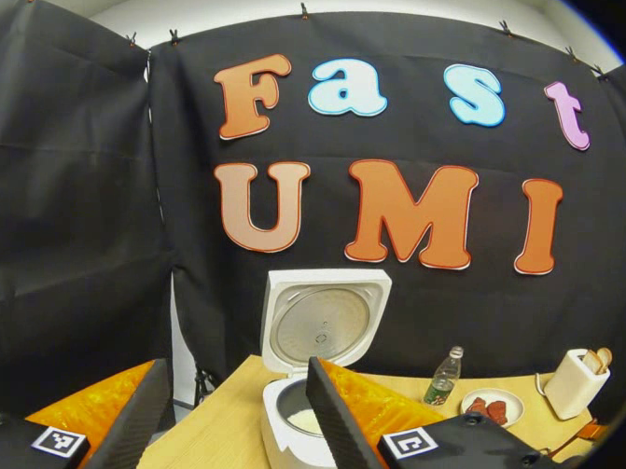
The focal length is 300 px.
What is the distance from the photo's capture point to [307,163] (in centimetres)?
84.2

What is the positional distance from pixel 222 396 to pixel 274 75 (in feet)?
3.578

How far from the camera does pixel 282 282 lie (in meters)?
0.469

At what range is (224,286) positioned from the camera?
40.95 inches

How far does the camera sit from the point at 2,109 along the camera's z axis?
0.355 m

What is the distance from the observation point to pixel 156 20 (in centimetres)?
89.9

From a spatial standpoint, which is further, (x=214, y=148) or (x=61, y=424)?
(x=214, y=148)

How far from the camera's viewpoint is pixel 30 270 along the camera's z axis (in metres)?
0.456

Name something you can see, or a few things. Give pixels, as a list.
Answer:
- open rice cooker (304, 426)

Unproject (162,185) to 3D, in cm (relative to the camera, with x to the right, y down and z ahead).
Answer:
(-53.5, -21.1, 96.5)

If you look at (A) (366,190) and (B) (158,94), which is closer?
(A) (366,190)

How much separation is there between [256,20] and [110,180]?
852mm

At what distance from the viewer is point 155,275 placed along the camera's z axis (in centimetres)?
91.5

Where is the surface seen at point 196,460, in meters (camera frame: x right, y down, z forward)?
(-0.179, 0.489, 0.377)

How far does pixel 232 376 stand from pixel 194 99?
3.489 ft

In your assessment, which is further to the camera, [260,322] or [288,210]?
[260,322]

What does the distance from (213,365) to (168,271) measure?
0.494 metres

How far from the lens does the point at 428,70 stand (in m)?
0.734
